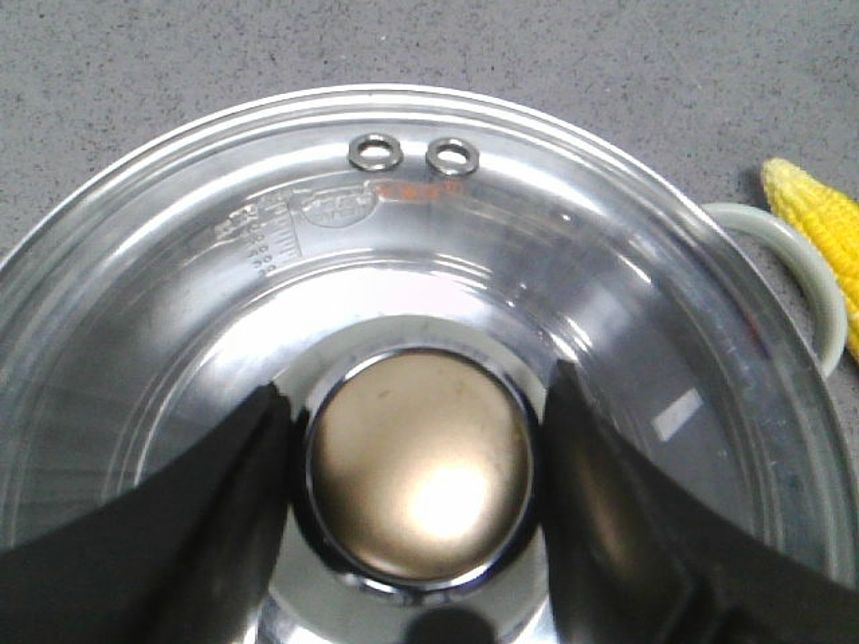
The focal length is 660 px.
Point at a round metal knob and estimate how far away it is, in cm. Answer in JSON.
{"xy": [419, 444], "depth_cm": 10.8}
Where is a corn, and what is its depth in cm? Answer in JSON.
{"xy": [822, 228], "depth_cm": 33.2}
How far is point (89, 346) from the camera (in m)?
0.193
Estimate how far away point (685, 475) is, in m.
0.207
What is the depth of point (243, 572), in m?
0.092
